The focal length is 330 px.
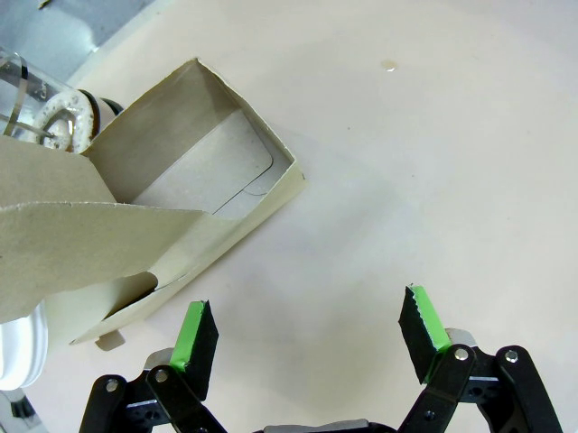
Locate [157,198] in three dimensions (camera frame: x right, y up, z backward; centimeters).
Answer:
(-11.1, 2.0, -26.2)

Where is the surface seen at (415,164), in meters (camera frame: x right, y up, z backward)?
(0.096, 0.043, -0.233)

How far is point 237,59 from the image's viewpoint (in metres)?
0.260

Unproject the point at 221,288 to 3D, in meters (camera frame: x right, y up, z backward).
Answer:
(-0.053, -0.053, -0.250)

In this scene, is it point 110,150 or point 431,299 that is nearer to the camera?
point 110,150

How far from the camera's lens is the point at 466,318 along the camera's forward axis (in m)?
0.220

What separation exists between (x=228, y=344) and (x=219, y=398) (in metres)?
0.052

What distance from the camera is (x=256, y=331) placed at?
0.801ft

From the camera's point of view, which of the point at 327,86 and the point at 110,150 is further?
the point at 327,86

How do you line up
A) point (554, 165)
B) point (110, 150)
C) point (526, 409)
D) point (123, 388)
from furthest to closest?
point (554, 165), point (110, 150), point (123, 388), point (526, 409)

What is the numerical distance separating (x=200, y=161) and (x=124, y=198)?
0.074 metres

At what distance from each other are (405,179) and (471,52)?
13.9 centimetres

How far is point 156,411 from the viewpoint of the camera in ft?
0.283

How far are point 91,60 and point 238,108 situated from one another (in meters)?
0.201

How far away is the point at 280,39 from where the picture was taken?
255mm

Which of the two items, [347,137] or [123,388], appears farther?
[347,137]

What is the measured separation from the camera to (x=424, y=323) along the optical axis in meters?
0.104

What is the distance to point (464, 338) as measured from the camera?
3.74 inches

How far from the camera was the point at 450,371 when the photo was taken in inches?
3.09

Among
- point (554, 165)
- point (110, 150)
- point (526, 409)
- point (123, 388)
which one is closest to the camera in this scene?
point (526, 409)

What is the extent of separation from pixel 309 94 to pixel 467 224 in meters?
0.160

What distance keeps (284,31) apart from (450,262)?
9.30 inches

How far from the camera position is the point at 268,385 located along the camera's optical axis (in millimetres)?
240
